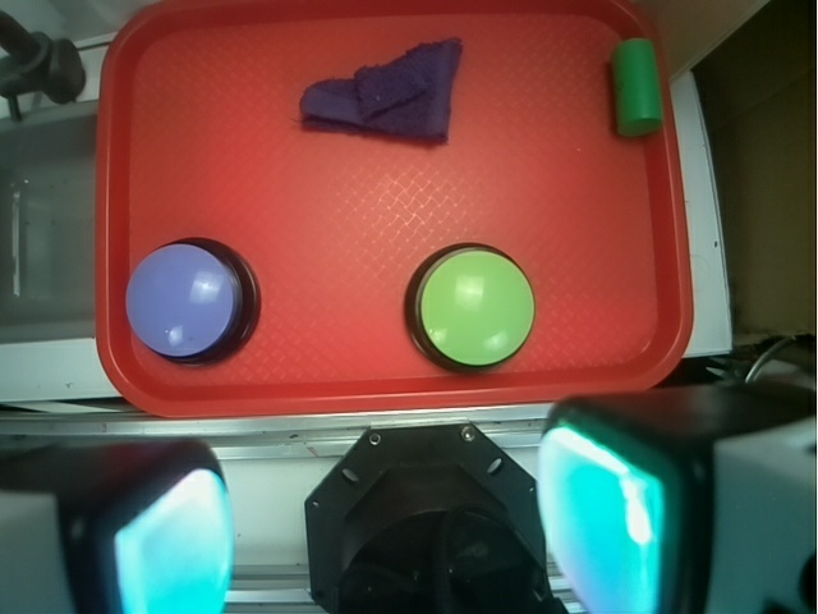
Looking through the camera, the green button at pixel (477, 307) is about 264 millimetres away.
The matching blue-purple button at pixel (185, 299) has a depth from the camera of 262 millimetres.
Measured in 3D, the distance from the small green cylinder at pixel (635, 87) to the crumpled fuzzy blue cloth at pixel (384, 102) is 179 millimetres.
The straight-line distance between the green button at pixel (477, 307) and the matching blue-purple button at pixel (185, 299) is 183 millimetres.
